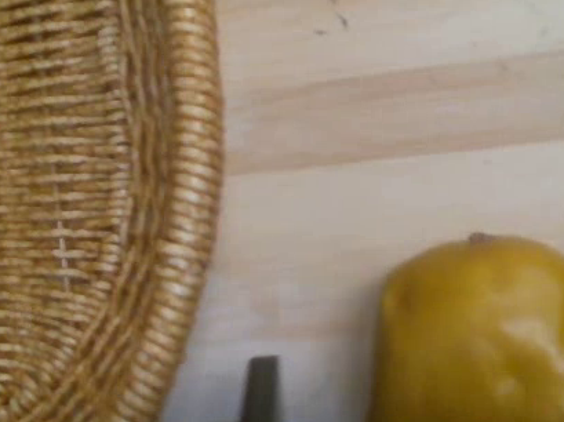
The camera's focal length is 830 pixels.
1. What depth does the camera see point (448, 316) at?
around 0.181 m
2. What depth does the camera see point (157, 373) at?
around 0.172 m
3. What depth does the camera see point (466, 352) at?
around 0.178 m
